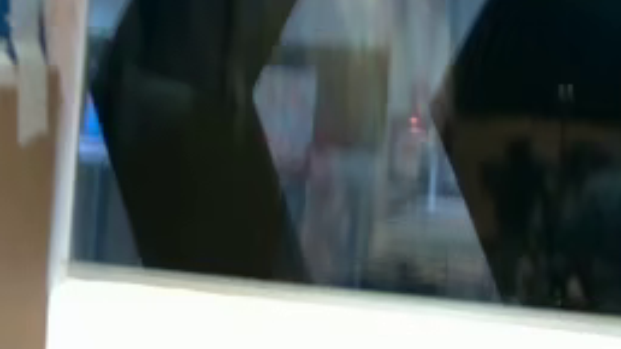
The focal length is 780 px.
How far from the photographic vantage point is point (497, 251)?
85.7 centimetres

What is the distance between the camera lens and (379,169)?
0.88 meters

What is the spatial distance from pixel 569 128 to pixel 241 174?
375 mm

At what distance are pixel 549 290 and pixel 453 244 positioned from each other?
0.12 m

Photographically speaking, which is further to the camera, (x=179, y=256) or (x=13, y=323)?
(x=179, y=256)

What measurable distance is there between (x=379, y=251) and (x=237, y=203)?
0.571 ft

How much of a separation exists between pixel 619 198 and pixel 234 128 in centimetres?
44.0

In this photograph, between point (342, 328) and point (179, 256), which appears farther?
point (179, 256)

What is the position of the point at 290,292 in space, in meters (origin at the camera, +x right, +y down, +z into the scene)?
(-0.020, 0.129, 0.886)

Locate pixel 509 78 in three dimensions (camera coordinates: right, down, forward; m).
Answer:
(0.222, -0.107, 0.850)

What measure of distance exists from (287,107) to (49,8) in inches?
11.07

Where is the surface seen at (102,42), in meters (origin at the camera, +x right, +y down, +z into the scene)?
(-0.248, -0.161, 0.954)

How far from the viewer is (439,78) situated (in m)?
0.87

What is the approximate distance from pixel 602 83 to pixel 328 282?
1.240 feet

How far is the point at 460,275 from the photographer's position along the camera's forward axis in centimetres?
86.6

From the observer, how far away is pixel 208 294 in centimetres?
89.0

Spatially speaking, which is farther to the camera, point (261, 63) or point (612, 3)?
point (261, 63)

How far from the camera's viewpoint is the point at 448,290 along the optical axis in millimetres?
869

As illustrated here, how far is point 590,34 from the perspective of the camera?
82.9cm

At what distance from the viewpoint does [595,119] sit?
32.73 inches

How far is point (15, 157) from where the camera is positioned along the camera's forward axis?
0.83 metres
